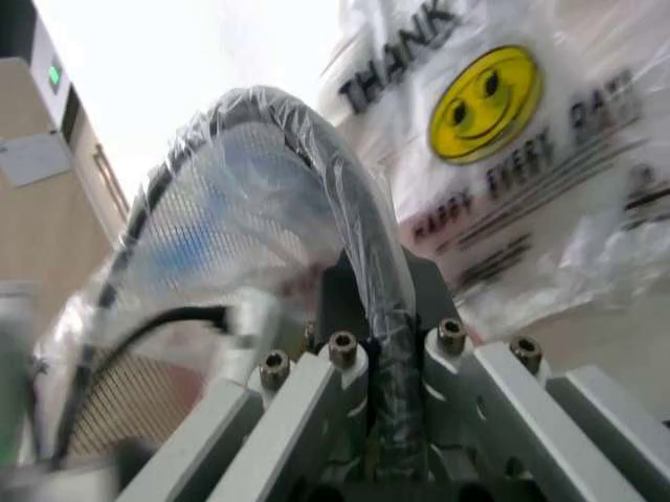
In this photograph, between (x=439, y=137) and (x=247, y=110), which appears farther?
(x=439, y=137)

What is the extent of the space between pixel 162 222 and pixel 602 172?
0.359 meters

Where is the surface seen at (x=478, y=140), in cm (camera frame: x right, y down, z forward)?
(14.8, -8.6, 34.3)

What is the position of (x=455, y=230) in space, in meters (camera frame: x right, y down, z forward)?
(0.135, -0.019, 0.370)

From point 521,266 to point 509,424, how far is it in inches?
12.76

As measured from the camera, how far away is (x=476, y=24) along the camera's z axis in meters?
0.326

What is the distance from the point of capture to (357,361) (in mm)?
92

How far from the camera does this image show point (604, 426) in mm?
66

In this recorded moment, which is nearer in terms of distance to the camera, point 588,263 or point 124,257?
point 124,257

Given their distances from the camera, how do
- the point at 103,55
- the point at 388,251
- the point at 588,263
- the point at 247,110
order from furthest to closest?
the point at 103,55
the point at 588,263
the point at 247,110
the point at 388,251

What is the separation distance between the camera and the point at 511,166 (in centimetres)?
33.4

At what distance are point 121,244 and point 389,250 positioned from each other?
15.8cm

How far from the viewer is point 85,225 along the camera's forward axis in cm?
209.6

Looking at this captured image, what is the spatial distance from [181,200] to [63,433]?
0.116 m

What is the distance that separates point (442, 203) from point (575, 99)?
13.5 cm

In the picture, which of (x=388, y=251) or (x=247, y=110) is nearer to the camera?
(x=388, y=251)

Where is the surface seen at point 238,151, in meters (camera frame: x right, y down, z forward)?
(-0.042, -0.034, 0.151)

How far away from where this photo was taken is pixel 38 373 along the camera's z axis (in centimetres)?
18.2

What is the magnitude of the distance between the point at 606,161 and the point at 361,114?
0.236m

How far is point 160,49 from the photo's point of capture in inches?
24.93

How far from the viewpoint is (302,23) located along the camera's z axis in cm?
46.4

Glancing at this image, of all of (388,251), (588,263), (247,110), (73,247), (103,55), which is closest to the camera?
(388,251)

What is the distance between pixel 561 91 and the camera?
0.306 metres
